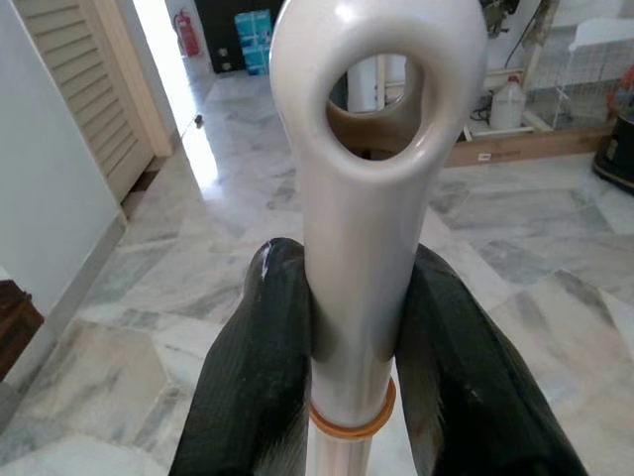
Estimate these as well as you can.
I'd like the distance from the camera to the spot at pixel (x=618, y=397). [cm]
The spot at pixel (x=618, y=397) sits about 87.2 centimeters away.

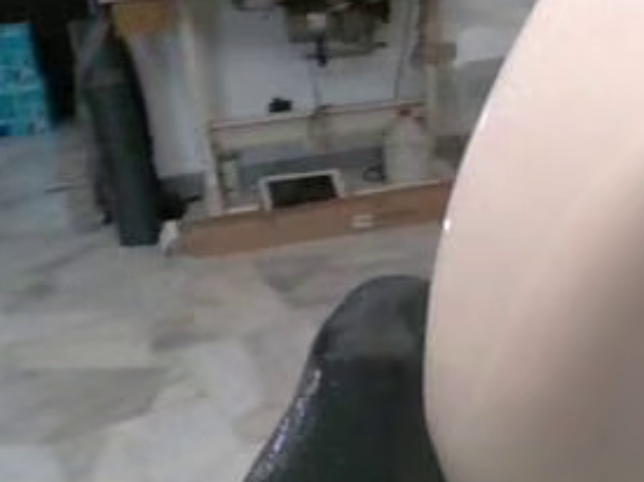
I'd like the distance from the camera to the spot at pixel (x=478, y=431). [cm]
The spot at pixel (x=478, y=431) sits about 5.9 centimeters away.

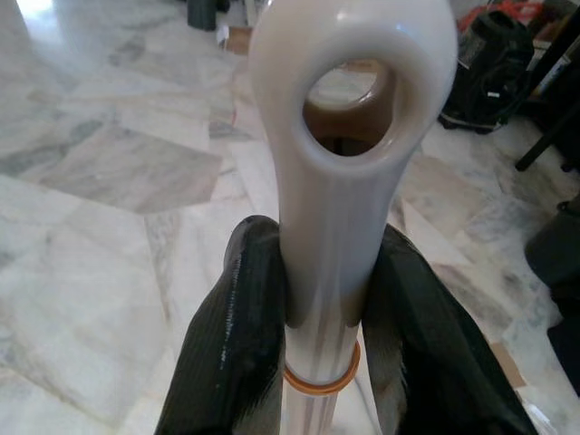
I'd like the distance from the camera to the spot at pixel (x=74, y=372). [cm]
The spot at pixel (x=74, y=372) sits about 72.6 centimeters away.

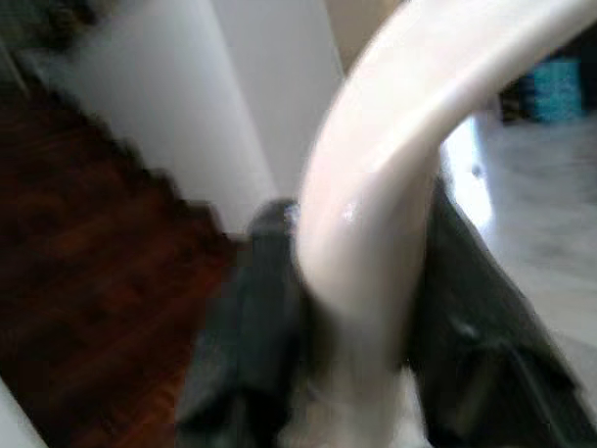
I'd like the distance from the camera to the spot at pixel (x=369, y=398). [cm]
The spot at pixel (x=369, y=398) sits about 7.6 centimeters away.

